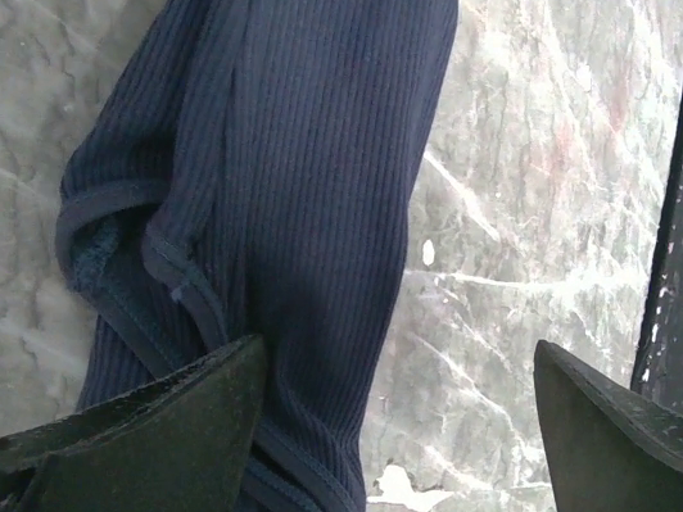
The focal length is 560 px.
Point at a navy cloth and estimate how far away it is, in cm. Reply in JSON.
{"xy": [245, 162], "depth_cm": 13.2}
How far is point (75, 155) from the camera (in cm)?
12.0
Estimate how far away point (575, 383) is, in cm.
11.0
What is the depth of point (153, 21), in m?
0.13
